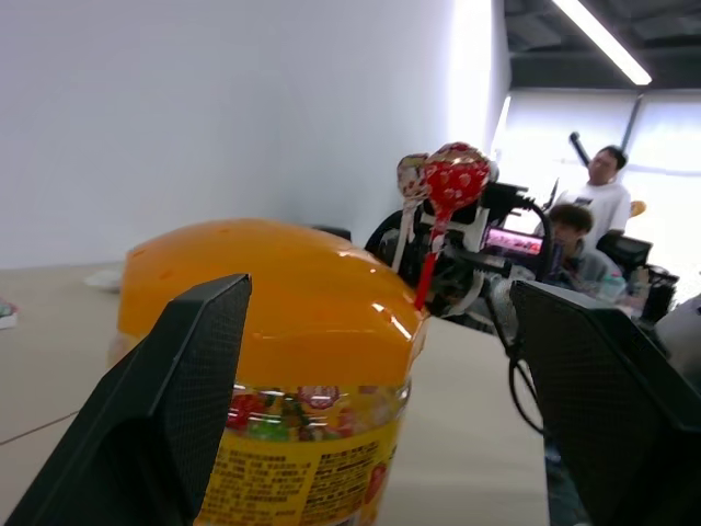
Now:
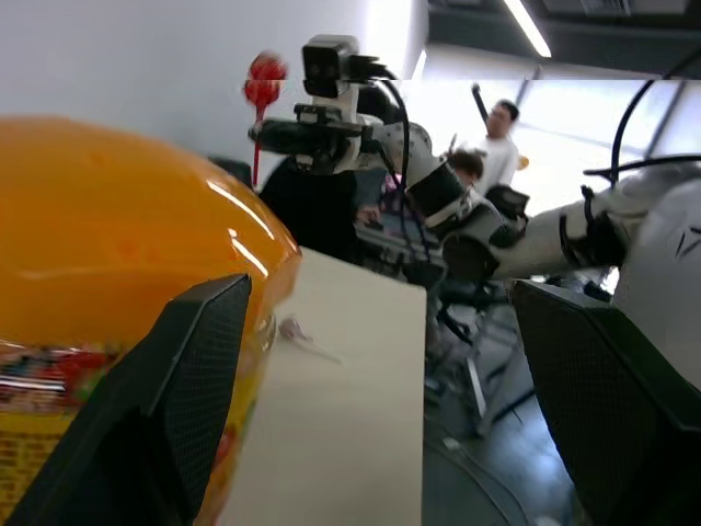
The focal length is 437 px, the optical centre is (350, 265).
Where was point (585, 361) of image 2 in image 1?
on the gripper
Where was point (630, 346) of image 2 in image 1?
on the gripper
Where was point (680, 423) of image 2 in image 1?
on the gripper
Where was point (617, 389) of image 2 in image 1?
on the gripper
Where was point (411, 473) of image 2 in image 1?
out of view
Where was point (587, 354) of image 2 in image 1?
on the gripper
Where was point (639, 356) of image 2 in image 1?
on the gripper
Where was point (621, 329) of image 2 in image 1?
on the gripper
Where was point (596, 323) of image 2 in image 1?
on the gripper
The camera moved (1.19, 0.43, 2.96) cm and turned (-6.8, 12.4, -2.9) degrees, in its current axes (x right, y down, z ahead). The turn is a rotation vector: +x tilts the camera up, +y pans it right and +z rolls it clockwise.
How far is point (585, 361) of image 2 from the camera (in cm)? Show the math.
Same point in image 1: it moves with the camera, so can't triangulate
Estimated depth ≈ 7.4 cm
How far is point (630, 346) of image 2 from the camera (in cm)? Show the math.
Same point in image 1: it moves with the camera, so can't triangulate
Estimated depth ≈ 6.8 cm
